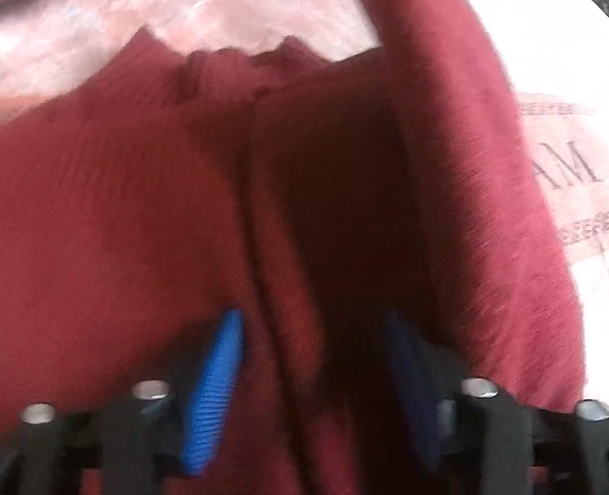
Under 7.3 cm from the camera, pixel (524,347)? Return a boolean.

false

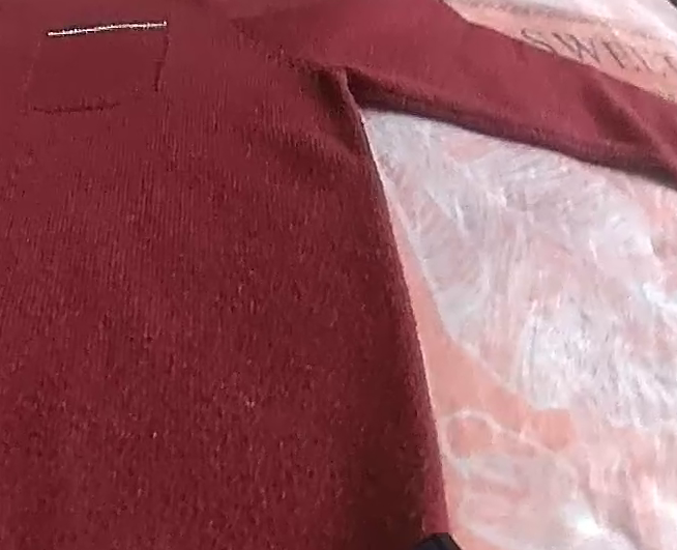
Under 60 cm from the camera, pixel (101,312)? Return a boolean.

true

